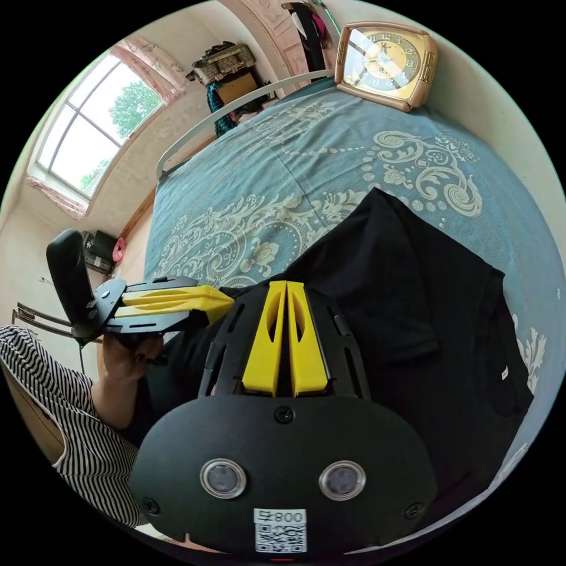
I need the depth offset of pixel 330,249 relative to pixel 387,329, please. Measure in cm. Estimated 3.7 cm.
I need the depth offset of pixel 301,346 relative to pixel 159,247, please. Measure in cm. Estimated -26.0 cm.
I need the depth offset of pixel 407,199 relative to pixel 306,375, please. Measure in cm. Estimated 10.0 cm.
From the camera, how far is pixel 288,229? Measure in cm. I'd say 21.3 cm.
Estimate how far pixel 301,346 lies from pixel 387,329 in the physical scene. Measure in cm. That's roughly 10.6 cm.
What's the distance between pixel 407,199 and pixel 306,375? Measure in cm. It comes to 23.6 cm.
